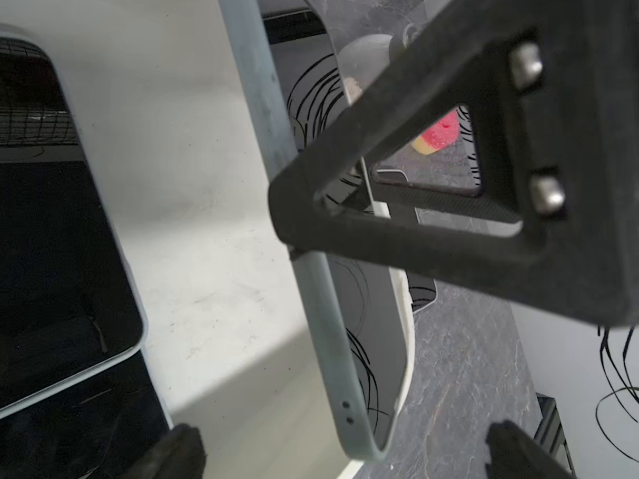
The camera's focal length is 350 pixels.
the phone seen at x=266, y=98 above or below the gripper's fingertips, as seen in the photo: above
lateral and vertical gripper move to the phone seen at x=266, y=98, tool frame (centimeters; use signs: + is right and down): [-2.1, -7.6]
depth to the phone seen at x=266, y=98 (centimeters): 10.0
